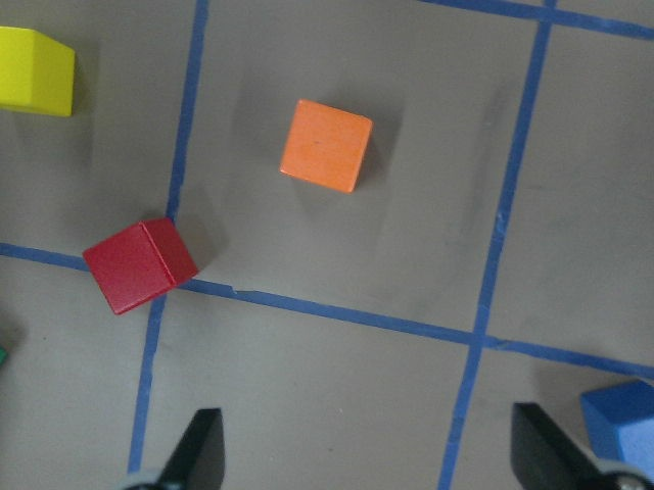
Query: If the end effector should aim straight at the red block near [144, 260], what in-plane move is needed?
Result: left: 13.4 centimetres; up: 3.0 centimetres
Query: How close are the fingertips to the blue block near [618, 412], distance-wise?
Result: ~25.4 centimetres
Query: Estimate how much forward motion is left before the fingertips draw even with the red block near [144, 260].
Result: ~15.7 centimetres
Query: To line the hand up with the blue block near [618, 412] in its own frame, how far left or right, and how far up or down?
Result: right: 18.5 centimetres; down: 7.5 centimetres
